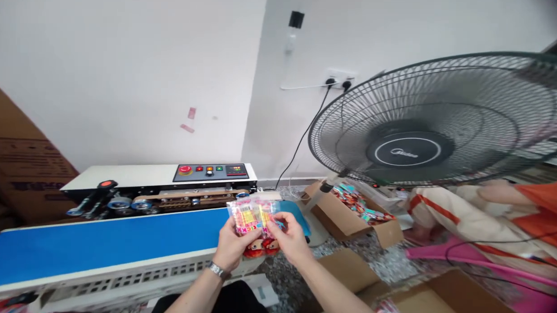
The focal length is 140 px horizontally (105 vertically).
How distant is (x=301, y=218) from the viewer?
508mm

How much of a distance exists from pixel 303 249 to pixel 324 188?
495 millimetres

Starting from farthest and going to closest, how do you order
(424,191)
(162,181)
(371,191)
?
(371,191) → (424,191) → (162,181)

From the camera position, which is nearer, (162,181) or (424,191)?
(162,181)

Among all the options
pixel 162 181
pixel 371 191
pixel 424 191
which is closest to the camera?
pixel 162 181

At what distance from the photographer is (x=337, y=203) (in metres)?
0.791

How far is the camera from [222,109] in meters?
0.440

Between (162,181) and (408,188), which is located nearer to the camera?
(162,181)

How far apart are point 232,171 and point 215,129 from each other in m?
0.216

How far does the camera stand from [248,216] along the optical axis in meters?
0.328

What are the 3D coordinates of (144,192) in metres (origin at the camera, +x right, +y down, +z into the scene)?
(-0.415, 0.149, 0.372)

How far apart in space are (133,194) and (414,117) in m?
0.801

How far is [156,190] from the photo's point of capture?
1.264 ft

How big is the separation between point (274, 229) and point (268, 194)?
0.223m

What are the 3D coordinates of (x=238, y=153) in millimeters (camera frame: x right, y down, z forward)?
(-176, -18, 600)

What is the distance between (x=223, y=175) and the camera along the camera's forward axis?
1.588 feet

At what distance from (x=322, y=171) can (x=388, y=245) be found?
0.592 m

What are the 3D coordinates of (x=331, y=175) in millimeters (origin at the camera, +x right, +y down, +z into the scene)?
(228, 116, 693)

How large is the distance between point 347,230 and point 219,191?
0.703m

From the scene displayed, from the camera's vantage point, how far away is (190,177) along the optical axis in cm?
43.7

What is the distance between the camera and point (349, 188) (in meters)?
1.055

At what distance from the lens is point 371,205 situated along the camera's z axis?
1.014 metres
